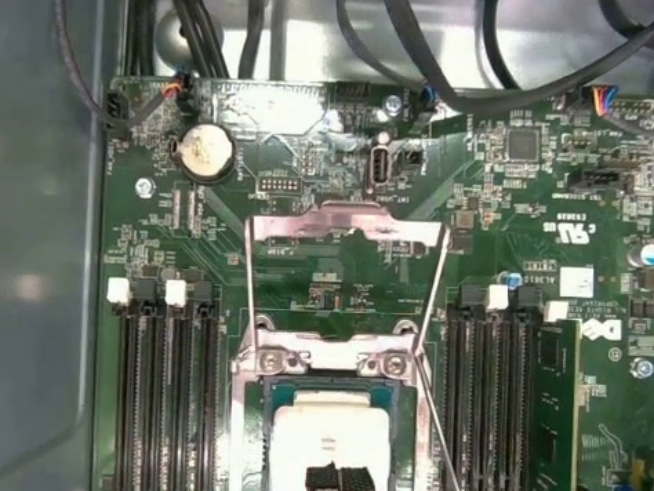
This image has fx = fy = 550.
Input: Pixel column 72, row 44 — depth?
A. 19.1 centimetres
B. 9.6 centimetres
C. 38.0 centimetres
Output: A. 19.1 centimetres
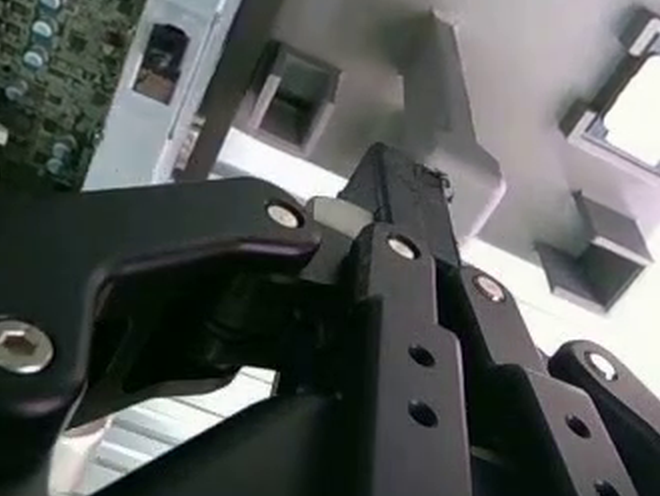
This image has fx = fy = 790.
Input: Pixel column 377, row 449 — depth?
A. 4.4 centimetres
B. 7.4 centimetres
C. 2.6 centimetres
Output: B. 7.4 centimetres
